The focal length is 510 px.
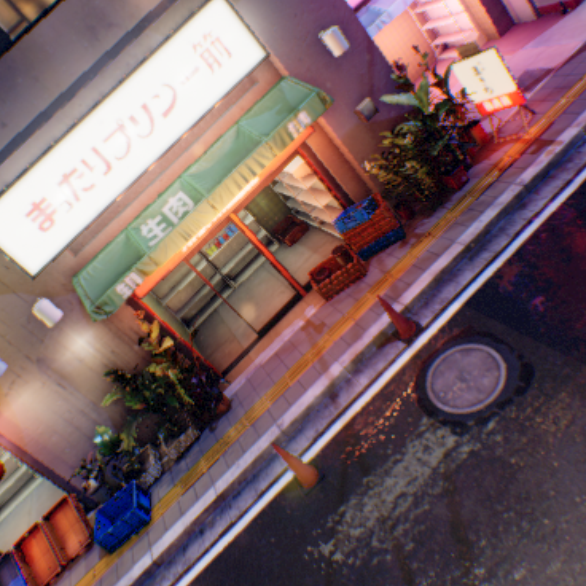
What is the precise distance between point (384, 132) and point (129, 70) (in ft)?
15.3

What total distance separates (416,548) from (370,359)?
9.31 feet

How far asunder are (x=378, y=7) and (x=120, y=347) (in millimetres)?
8917

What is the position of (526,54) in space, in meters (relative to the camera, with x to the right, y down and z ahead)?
(5.03, -5.29, 11.38)

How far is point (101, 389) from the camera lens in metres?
9.25

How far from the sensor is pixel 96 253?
8390mm

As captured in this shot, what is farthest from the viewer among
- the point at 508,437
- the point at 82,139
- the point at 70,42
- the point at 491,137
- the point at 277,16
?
the point at 491,137

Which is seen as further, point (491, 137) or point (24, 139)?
point (491, 137)

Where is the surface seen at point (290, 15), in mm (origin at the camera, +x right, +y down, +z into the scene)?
(-52, -4696, 8081)

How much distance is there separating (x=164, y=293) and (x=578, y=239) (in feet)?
27.7

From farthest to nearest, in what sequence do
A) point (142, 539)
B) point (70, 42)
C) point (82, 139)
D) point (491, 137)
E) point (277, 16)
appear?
1. point (491, 137)
2. point (142, 539)
3. point (277, 16)
4. point (82, 139)
5. point (70, 42)

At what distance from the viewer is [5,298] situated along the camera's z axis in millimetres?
8029

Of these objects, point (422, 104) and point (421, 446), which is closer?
point (421, 446)

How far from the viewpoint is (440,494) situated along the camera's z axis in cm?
650

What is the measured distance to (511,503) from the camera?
600 cm

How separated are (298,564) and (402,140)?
6.57 meters

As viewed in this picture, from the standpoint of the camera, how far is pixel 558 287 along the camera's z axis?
7.35 meters

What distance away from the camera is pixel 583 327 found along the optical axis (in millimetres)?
6779

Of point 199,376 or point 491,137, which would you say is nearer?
point 199,376

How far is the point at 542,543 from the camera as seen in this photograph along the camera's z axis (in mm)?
5626

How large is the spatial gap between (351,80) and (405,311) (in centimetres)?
412

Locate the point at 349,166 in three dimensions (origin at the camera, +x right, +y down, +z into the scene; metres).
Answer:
(1.03, -2.48, 9.77)

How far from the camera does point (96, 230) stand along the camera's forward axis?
8.49m
